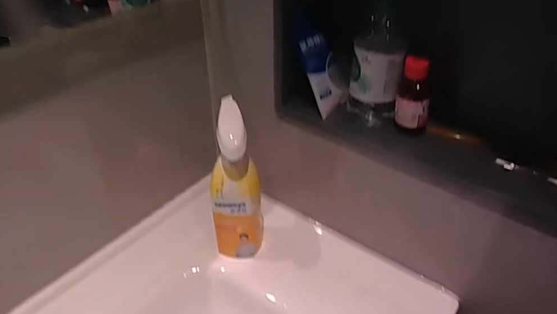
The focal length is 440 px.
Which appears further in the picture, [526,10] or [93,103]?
[93,103]

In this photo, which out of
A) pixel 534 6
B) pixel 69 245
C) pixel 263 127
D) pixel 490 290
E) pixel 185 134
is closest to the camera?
pixel 534 6

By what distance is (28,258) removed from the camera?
91.7 cm

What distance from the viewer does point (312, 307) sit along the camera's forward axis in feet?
2.00

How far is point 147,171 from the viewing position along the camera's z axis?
2.907ft

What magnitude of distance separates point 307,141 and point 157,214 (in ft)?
0.93

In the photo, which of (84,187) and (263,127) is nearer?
(263,127)

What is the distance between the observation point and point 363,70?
0.57 m

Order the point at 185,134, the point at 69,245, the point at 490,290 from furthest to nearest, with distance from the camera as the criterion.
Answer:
the point at 69,245 → the point at 185,134 → the point at 490,290

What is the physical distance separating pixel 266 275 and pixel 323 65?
32.2cm

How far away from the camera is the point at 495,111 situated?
0.64 m

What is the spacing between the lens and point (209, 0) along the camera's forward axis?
653 mm

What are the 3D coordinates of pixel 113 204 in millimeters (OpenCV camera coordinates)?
(-331, 97, 917)

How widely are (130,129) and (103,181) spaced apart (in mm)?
130

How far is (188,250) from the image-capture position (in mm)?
697

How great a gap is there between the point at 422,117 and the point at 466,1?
0.20 metres

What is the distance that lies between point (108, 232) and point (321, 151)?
0.53 meters

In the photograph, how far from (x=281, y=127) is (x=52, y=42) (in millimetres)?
332

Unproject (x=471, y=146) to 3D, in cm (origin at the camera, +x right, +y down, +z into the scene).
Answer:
(26.0, -1.4, 57.1)

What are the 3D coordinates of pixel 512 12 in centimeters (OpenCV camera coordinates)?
(30.9, -19.2, 56.1)

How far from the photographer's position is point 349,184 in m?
0.68

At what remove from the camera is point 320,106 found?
2.072 ft

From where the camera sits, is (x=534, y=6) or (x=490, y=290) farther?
(x=490, y=290)
